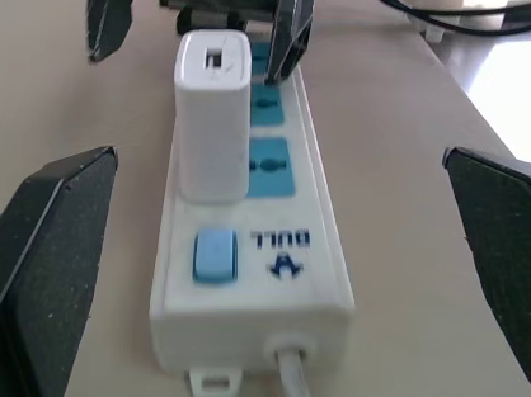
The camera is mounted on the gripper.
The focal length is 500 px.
Input: Can you estimate how wide the switch @ x=215, y=254 actually is?
Output: 0.013 m
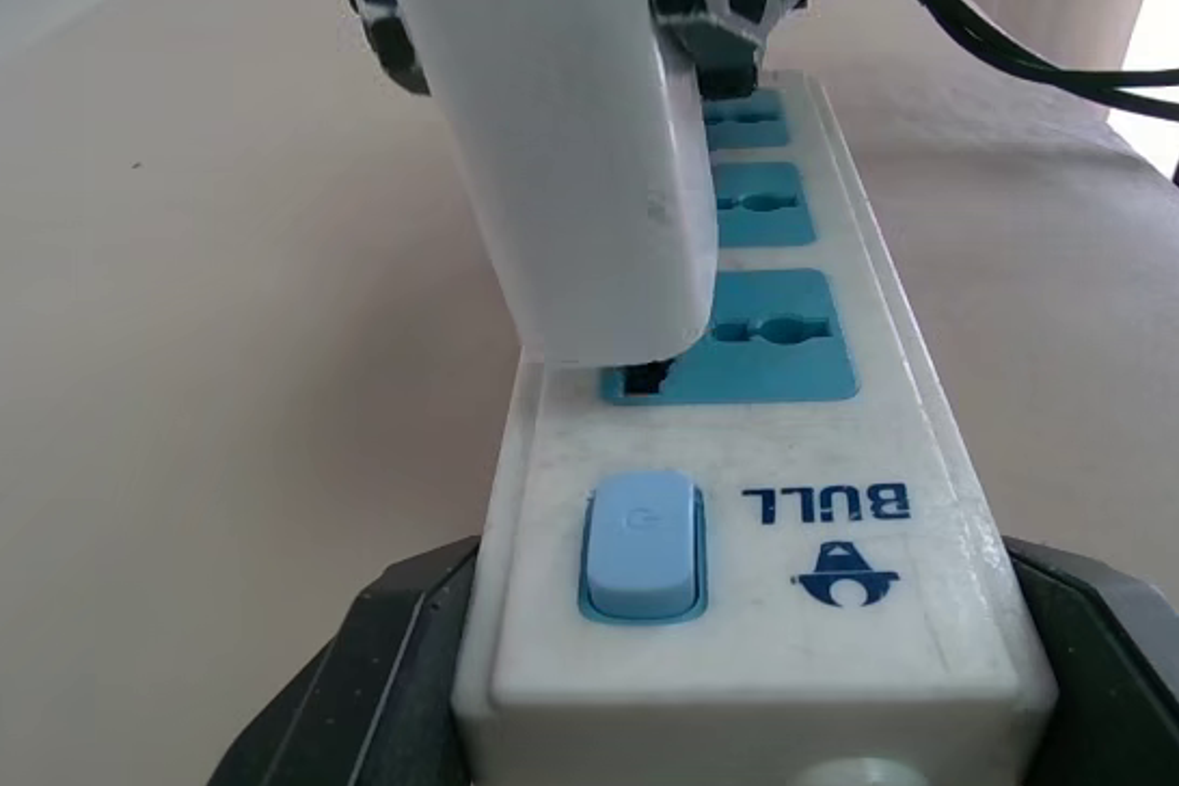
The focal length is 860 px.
Input: Can you estimate how wide the blue switch @ x=642, y=549 actually is?
Output: 0.012 m
